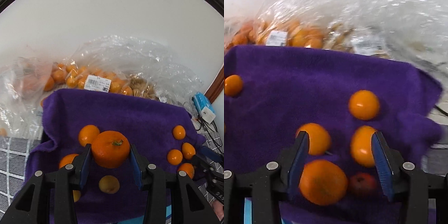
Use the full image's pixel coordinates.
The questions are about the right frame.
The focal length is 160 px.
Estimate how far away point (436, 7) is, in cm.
19.8
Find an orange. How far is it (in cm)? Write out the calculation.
Position in the image: (314, 138)
Edge pixels: (306, 123), (324, 152)
Span in the image = sqrt((324 - 306)^2 + (152 - 123)^2) = 34 px
True span: about 3.4 cm
Distance = focal length * true span / span in the image = 160 * 3.4 / 34 = 16.0 cm
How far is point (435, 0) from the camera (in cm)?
19.4
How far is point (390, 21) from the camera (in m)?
0.247
